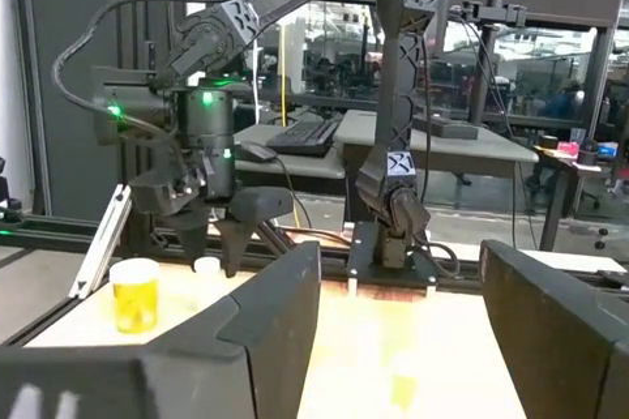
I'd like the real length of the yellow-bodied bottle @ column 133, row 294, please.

Approximately 7.6 centimetres.

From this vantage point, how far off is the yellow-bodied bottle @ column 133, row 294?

Approximately 42.1 centimetres.

